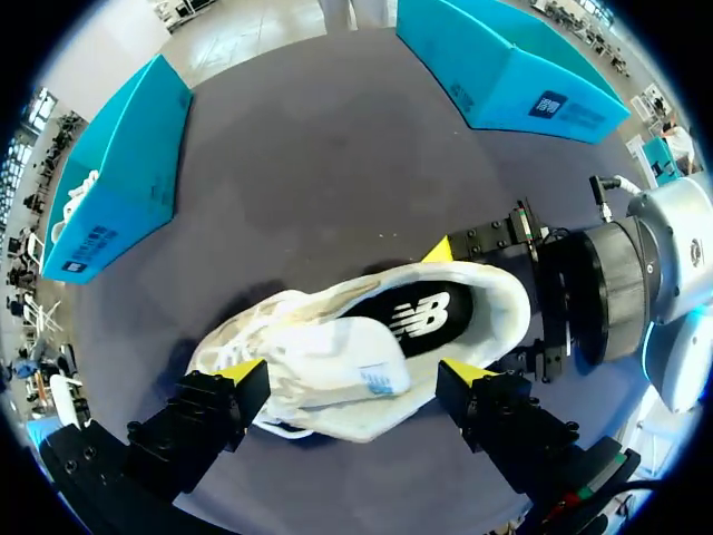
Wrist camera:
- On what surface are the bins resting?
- On the dark grey table.
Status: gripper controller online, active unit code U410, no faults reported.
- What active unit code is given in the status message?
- The active unit code is U410.
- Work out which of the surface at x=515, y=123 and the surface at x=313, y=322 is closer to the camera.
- The surface at x=313, y=322 is closer.
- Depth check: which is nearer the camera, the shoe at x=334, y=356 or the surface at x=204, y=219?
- The shoe at x=334, y=356 is closest.
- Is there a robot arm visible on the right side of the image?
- Yes, there is.
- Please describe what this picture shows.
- A wide-angle view shows a white shoe with a black insole lying on a dark grey table among black grippers with yellow tips, with two blue bins further back and a robot arm on the right.
